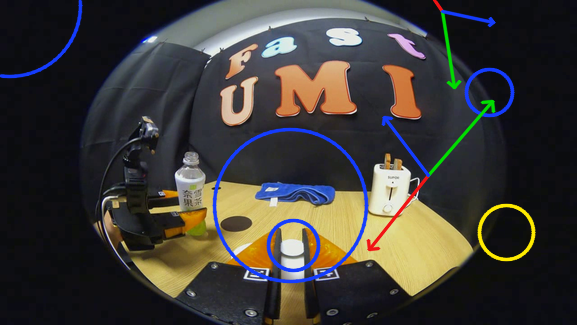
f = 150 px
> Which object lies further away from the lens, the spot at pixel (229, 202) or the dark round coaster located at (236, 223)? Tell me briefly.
The spot at pixel (229, 202) lies farther out.
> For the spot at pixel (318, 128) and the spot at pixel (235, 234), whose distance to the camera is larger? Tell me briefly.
The spot at pixel (318, 128) is further away.
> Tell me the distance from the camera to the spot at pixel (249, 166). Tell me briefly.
Maybe 70.0 centimeters.
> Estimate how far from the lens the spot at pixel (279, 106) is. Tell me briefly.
Close to 57.4 centimeters.
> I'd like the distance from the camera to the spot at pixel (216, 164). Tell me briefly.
It's roughly 78.9 centimeters from the lens.
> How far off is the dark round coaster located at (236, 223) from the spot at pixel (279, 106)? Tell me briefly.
It comes to 53.7 centimeters.
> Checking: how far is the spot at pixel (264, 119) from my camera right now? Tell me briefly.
The camera is 61.3 centimeters from the spot at pixel (264, 119).
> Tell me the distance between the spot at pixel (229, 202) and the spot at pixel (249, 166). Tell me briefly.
Around 25.2 centimeters.
